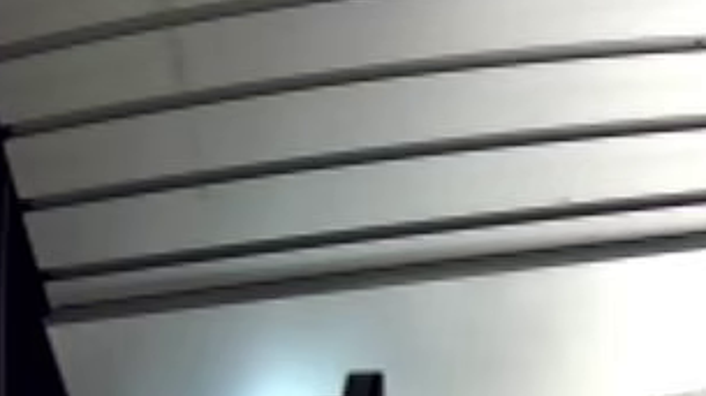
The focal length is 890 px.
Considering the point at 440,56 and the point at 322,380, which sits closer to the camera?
the point at 440,56

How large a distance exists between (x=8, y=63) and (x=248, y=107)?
0.513 feet

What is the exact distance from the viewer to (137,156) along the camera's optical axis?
53.9cm

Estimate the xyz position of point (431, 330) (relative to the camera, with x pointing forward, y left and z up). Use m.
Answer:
(0.557, -0.050, -0.083)

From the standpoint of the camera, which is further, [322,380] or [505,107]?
[322,380]

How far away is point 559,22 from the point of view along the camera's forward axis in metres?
0.50

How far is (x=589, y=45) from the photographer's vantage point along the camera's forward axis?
0.51 m

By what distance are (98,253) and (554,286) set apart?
0.960ft

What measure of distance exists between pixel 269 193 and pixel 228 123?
50 millimetres

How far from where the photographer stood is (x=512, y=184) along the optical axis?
536 mm

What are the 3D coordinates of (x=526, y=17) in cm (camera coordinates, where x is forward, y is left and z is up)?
(50.2, -9.9, 10.6)

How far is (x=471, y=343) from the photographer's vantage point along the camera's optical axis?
560mm

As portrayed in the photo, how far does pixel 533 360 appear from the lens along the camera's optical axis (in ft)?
1.85

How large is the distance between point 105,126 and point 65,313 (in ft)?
0.43

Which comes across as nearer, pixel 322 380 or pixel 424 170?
pixel 424 170

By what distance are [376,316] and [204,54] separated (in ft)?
0.63

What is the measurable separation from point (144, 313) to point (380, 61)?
0.718ft

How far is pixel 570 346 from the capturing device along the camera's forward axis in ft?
1.83

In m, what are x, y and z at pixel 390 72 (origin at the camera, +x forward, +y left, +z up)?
(0.521, -0.021, 0.074)

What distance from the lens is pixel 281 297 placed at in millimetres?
554

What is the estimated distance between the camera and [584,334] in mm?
555
